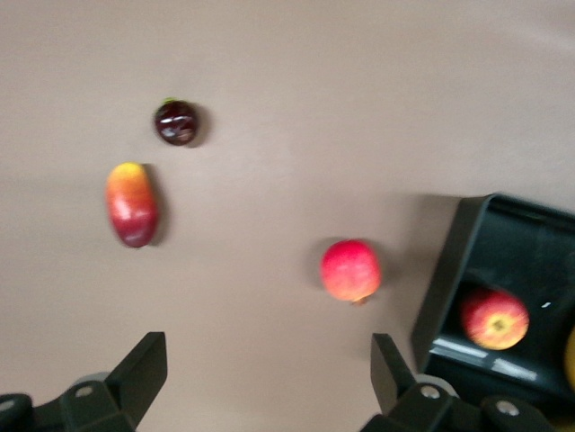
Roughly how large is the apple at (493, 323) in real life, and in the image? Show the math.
Physical size ~ 7.2 cm
Endpoints: (490, 349), (498, 290)
Apparent size = sqrt((498 - 490)**2 + (349 - 290)**2) = 60 px
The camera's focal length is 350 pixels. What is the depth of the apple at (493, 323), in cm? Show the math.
Distance from the camera = focal length * physical size / apparent size = 350 * 7.2 / 60 = 42.0 cm
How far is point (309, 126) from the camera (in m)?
0.477
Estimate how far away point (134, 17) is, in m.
0.493
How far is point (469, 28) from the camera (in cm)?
43.3
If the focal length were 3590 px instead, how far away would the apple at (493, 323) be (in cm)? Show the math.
Distance from the camera = focal length * physical size / apparent size = 3590 * 7.2 / 60 = 430.8 cm
